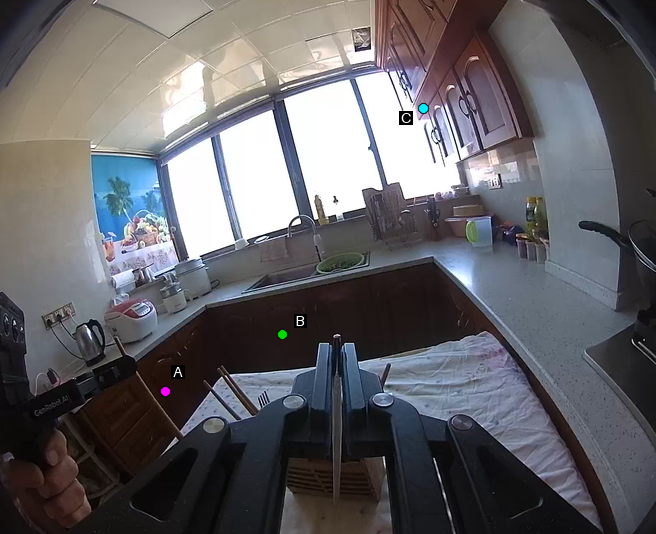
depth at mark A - 1.03 metres.
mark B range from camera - 1.50 metres.
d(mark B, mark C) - 1.69 metres.
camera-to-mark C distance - 1.35 metres.
